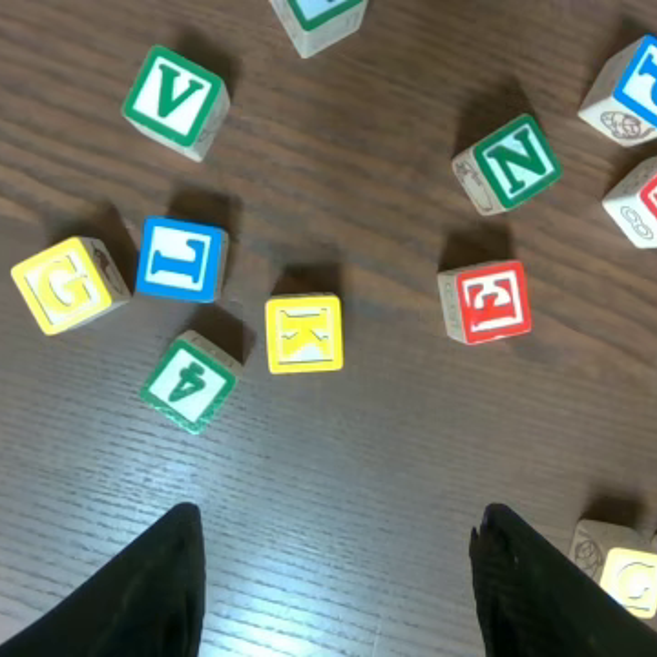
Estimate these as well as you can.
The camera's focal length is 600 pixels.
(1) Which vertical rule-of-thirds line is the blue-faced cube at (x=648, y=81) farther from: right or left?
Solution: Left
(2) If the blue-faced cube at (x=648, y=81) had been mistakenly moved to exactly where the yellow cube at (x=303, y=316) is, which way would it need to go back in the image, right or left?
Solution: Right
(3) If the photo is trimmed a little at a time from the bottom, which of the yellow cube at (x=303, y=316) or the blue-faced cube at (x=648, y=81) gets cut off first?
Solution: The yellow cube
